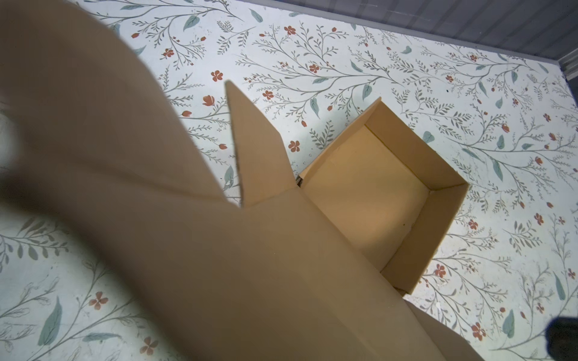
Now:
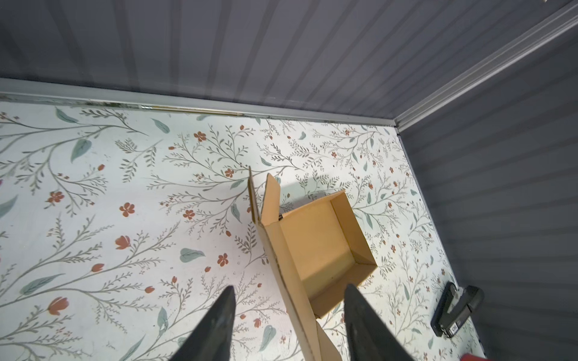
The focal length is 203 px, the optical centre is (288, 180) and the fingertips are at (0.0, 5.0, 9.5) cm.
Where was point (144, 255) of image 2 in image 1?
[224, 116]
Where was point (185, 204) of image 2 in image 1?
[266, 85]
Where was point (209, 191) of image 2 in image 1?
[290, 79]
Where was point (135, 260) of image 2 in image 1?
[216, 118]
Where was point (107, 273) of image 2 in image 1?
[192, 121]
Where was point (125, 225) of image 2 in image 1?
[213, 87]
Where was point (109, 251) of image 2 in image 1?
[197, 104]
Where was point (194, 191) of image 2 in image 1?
[276, 76]
